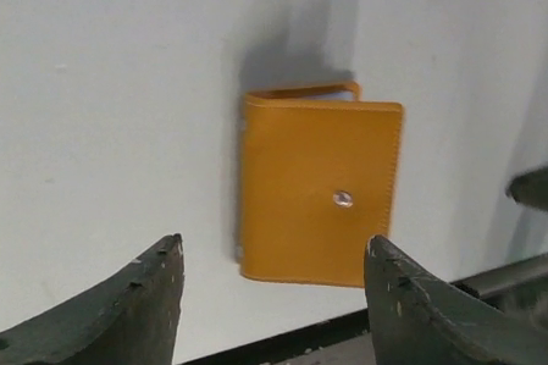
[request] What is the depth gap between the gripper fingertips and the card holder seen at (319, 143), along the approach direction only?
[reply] ~10.0 centimeters.
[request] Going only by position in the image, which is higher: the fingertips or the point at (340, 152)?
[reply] The point at (340, 152).
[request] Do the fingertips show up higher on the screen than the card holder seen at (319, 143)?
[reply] No.
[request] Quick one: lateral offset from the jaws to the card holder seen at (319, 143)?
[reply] Right by 2.2 centimeters.
